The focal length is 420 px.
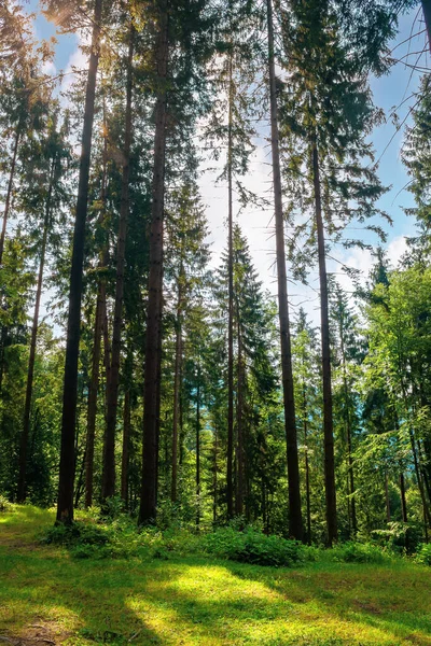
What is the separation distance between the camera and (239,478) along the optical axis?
2236cm

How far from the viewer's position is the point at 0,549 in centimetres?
823

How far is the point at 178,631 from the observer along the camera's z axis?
414 cm

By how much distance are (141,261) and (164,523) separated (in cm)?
950

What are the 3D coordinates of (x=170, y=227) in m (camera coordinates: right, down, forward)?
(-1.78, -3.80, 16.58)

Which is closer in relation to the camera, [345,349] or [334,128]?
[334,128]

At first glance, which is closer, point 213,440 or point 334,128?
point 334,128

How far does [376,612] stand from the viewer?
5.29 metres

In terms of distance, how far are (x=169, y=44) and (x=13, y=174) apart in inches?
381

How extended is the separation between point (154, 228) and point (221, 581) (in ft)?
28.2

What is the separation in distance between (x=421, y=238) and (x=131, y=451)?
2344 centimetres

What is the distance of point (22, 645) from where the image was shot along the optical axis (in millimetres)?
3617

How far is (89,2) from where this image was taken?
36.2ft

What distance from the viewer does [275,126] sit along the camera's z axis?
503 inches

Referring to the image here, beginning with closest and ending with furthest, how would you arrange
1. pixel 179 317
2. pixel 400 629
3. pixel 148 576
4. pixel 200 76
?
pixel 400 629, pixel 148 576, pixel 200 76, pixel 179 317

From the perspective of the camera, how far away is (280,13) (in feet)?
40.9

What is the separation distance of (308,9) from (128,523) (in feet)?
43.7

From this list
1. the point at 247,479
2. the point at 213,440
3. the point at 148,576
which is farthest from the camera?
the point at 213,440

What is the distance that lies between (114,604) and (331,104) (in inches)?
562

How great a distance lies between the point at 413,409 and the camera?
1727 cm

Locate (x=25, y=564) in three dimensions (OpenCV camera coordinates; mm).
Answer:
(-3109, 3955, 6801)

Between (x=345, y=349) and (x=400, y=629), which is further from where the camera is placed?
(x=345, y=349)

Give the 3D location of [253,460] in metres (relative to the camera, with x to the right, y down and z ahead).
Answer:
(2.42, 8.71, 26.36)
